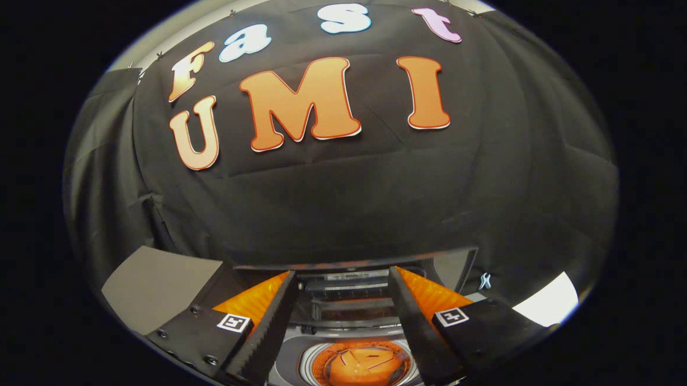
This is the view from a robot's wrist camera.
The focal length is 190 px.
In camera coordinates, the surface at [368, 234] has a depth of 0.72 meters.
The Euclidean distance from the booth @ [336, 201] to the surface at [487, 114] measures 0.75 meters.
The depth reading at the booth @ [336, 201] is 0.67 meters.
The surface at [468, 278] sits 0.88 meters from the camera.
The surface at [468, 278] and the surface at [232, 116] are 1.57 meters apart.
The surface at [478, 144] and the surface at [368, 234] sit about 0.62 meters from each other.
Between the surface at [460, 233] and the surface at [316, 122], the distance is 0.81 meters.
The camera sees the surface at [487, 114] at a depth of 0.53 meters.
